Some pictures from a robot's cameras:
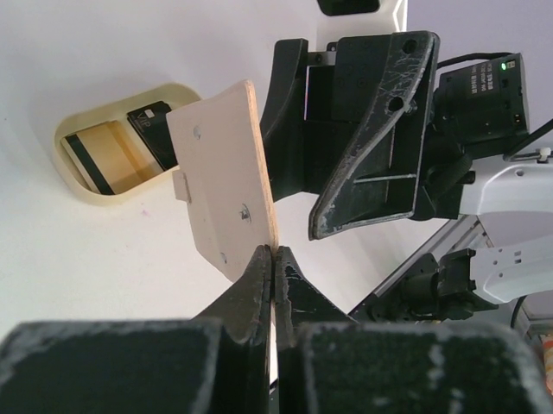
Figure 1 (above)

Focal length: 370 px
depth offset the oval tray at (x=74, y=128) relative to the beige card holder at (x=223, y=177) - 0.256 m
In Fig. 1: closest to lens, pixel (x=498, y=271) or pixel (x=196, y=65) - pixel (x=498, y=271)
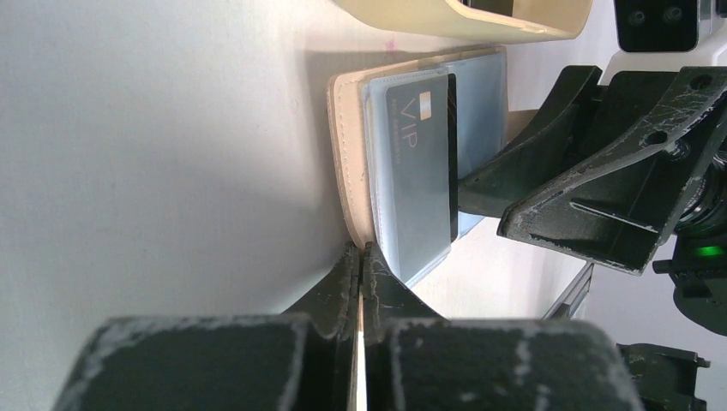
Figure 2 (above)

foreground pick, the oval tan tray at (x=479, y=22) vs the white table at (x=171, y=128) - the white table
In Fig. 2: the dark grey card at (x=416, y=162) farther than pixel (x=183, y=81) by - 0.056 m
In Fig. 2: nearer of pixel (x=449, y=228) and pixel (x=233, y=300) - pixel (x=233, y=300)
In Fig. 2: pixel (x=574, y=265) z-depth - 0.552 m
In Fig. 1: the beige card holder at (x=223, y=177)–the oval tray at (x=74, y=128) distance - 0.337 m
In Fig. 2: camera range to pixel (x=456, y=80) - 0.164 m
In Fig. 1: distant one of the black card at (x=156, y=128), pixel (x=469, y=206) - the black card at (x=156, y=128)
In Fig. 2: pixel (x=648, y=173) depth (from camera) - 0.174 m
